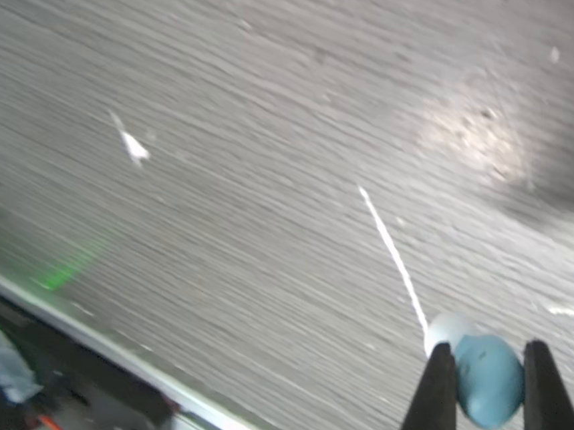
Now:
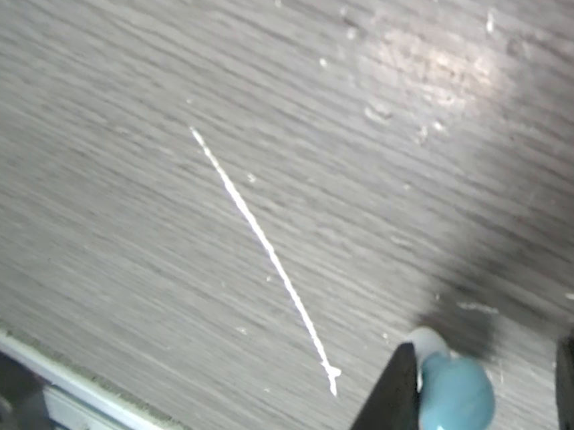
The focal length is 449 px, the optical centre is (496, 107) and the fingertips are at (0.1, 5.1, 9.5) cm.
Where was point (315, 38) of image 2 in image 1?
[461, 125]
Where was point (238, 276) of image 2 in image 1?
[375, 298]
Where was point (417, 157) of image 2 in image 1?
[525, 201]
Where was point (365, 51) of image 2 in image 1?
[494, 132]
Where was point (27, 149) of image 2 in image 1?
[221, 206]
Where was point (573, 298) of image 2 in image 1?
out of view
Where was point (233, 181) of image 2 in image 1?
[385, 224]
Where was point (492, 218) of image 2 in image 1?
out of view
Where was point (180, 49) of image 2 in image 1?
[362, 133]
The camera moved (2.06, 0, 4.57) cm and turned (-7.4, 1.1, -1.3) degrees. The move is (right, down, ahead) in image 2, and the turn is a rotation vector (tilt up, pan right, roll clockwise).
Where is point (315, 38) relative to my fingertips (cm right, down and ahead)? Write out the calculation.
Match in image 1: (461, 125)
Lens distortion: small
With the camera's turn undone = (461, 125) rotated by (7.4, -1.1, 1.3) degrees = (452, 66)
Parallax in x = 452 - 315 = 137 px
Pixels from centre = 452 - 496 = -44 px
Depth = (focal length * move right - pixels from centre * move ahead) / parallax = (449 * 2.06 - (-44) * 4.57) / 137 = (924.94 - (-201.08)) / 137 = 1126.02 / 137 = 8.2 cm
Right of the camera = (x - centre x) * depth / focal length = (315 - 496) * 8.2 / 449 = -3.3 cm
Down from the camera = (y - centre y) * depth / focal length = (38 - 107) * 8.2 / 449 = -1.3 cm
Offset = (right, down, depth) - fingertips = (-3.3, -1.3, 8.2) - (0.1, 5.1, 9.5) = (-3.4, -6.4, -1.3) cm
Between the fingers? no
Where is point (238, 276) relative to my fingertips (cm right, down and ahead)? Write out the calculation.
Match in image 1: (375, 298)
Lens distortion: small
With the camera's turn undone = (375, 298) rotated by (7.4, -1.1, 1.3) degrees = (368, 231)
Parallax in x = 368 - 238 = 130 px
Pixels from centre = 368 - 496 = -128 px
Depth = (focal length * move right - pixels from centre * move ahead) / parallax = (449 * 2.06 - (-128) * 4.57) / 130 = (924.94 - (-584.96)) / 130 = 1509.9 / 130 = 11.6 cm
Right of the camera ≈ -6.7 cm
Down from the camera ≈ 4.1 cm
Offset = (right, down, depth) - fingertips = (-6.7, 4.1, 11.6) - (0.1, 5.1, 9.5) = (-6.8, -1.0, 2.1) cm
Between the fingers? no
